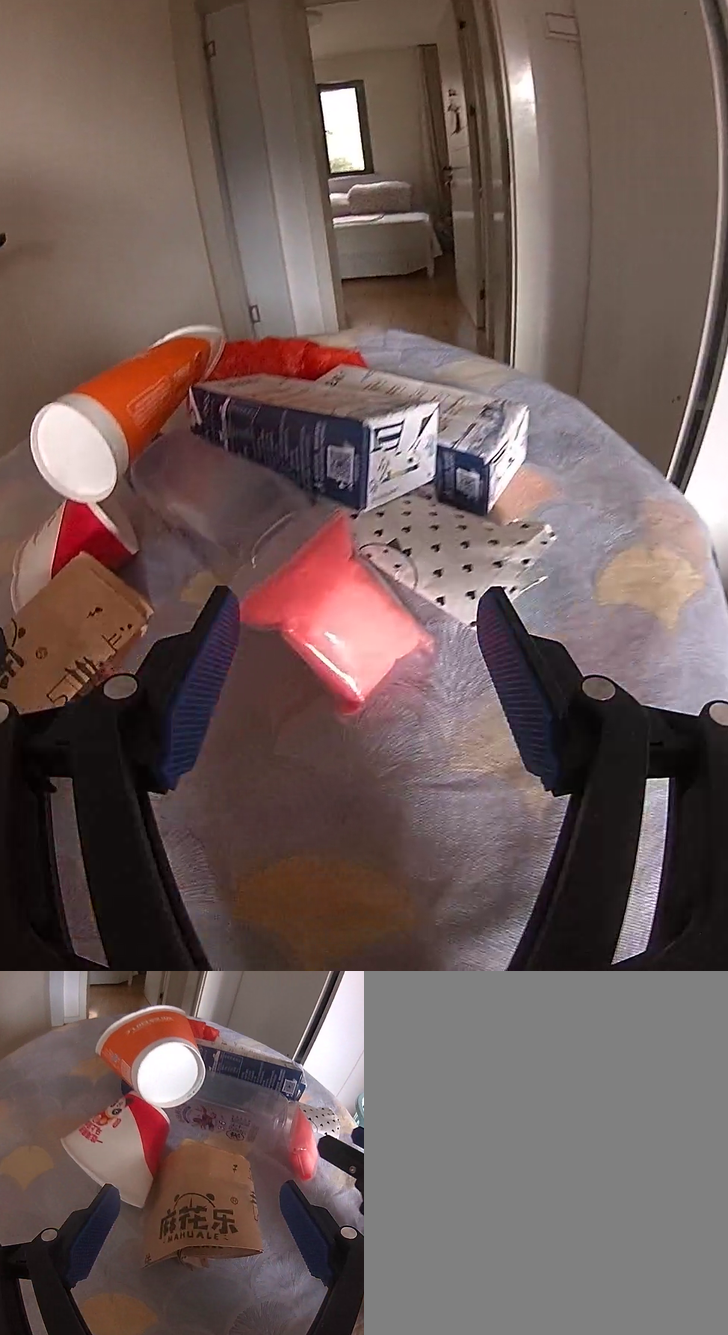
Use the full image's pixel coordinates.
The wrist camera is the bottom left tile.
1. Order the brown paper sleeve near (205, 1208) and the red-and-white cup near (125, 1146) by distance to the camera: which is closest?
brown paper sleeve
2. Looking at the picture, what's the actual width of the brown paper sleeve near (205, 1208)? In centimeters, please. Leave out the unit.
7.3
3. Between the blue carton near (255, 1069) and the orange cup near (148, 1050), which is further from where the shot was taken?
blue carton
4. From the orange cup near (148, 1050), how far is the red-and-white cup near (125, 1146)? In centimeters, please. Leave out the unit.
7.2
